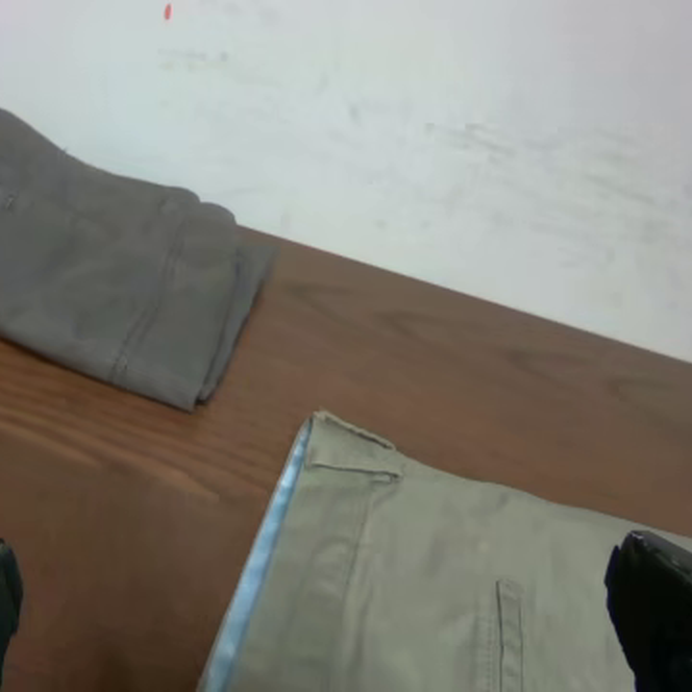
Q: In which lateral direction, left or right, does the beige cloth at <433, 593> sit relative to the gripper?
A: right
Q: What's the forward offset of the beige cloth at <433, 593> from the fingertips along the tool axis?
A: 0.147 metres
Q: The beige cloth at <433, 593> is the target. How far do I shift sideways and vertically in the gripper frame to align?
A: right by 0.057 metres; down by 0.166 metres
